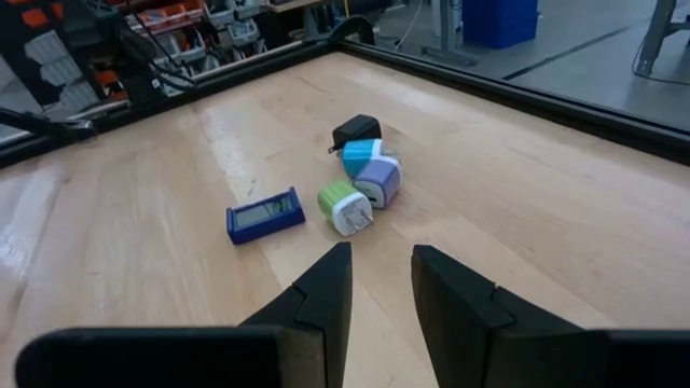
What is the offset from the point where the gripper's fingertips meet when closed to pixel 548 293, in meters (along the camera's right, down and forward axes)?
(0.105, 0.037, 0.092)

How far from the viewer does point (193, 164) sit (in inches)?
16.64

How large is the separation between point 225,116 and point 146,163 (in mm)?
134

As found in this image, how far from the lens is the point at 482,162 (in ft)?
1.03

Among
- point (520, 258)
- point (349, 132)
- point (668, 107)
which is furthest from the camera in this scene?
point (668, 107)

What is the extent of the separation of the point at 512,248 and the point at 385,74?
1.262 ft

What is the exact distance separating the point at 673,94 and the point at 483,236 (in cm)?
245.2

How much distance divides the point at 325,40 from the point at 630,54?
9.012 ft

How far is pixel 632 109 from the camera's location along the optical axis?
1.87 meters

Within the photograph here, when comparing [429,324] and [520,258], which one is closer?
[429,324]

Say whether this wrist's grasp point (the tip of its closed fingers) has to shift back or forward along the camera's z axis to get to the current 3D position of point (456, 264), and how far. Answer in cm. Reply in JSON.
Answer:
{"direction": "back", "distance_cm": 2.1}

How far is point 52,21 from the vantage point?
2.04 metres

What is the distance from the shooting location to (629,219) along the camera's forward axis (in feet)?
0.76

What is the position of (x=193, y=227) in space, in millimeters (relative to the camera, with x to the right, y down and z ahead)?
(-140, 28, 319)

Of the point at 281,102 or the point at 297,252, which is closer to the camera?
the point at 297,252

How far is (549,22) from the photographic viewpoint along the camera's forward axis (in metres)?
3.33

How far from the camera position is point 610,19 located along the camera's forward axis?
3038 millimetres

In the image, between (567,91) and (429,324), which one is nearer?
(429,324)

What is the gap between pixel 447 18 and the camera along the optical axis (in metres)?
2.96

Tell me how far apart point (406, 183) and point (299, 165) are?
0.12 metres

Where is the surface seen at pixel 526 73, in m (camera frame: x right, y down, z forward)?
(1.277, -0.878, 2.490)

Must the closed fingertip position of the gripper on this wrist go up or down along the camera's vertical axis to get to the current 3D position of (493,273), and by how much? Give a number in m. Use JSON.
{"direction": "down", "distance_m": 0.029}

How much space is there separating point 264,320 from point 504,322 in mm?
41

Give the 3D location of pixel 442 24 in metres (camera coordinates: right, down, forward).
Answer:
(0.821, -1.491, 3.017)

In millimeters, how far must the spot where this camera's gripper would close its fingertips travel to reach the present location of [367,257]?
144

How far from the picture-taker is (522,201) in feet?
0.87

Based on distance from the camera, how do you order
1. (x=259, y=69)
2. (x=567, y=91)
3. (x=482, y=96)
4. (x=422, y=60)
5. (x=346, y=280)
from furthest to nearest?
(x=567, y=91) → (x=259, y=69) → (x=422, y=60) → (x=482, y=96) → (x=346, y=280)
